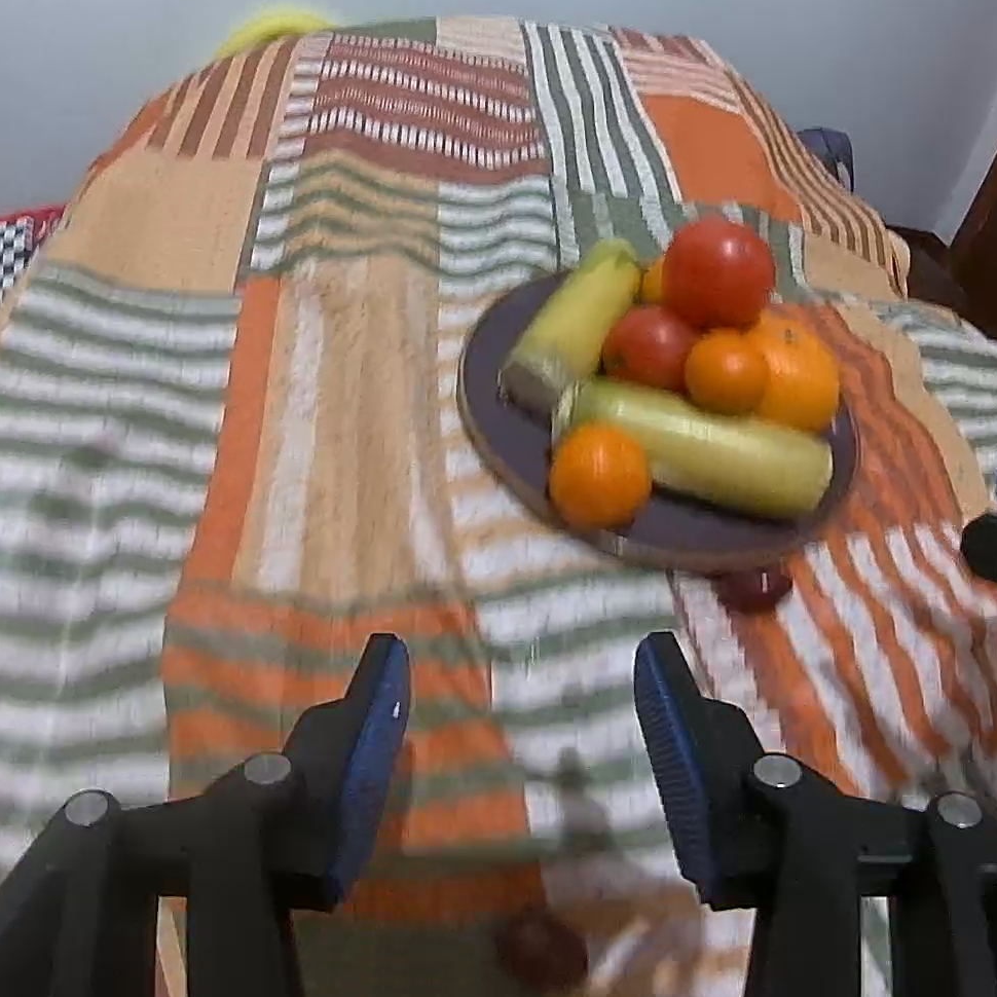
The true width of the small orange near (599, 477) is 3.7 centimeters.
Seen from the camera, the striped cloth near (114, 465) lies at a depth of 22.5 centimeters.
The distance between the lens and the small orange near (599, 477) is 21.9 centimeters.
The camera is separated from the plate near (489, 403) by 26.8 centimeters.
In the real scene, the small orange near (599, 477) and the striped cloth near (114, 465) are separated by 19.9 centimeters, point to point.
